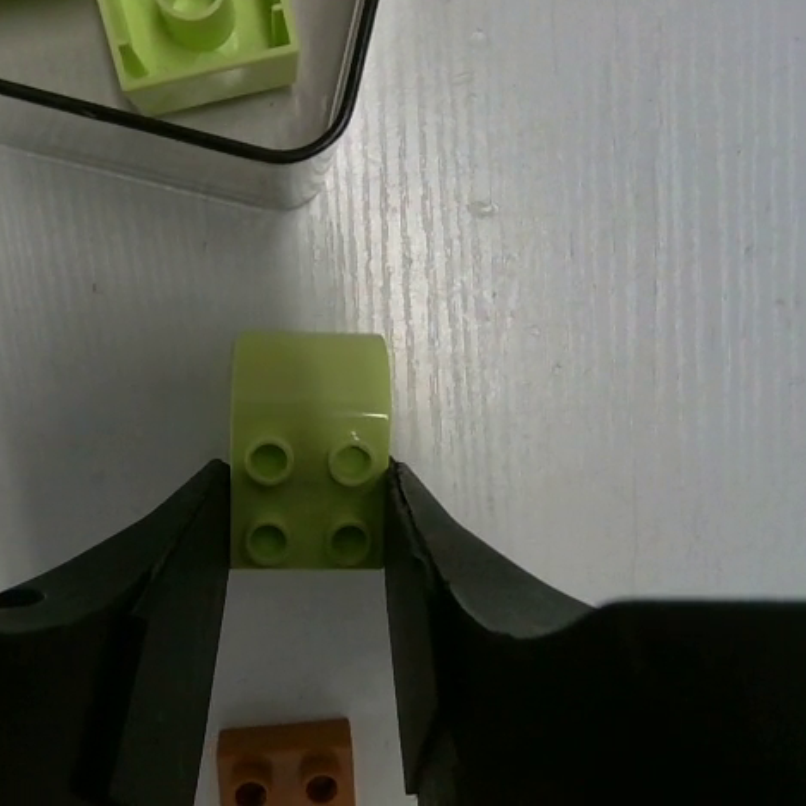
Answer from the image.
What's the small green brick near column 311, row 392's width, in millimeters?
31 millimeters.

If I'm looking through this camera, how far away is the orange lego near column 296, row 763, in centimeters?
15.6 centimeters.

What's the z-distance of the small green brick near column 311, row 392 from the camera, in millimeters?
132 millimeters.

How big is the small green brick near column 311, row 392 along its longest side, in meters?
0.047 meters.

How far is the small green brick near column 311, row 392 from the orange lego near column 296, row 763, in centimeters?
8.9 centimeters.

